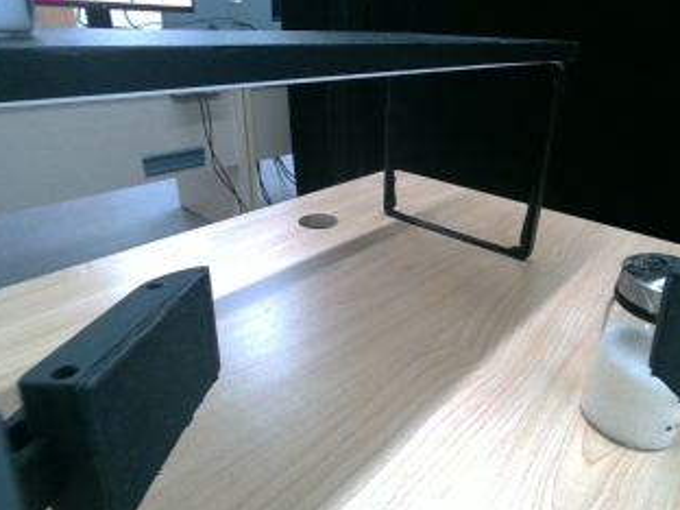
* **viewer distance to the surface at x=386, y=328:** 17 in
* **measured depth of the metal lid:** 10 in
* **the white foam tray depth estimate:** not found
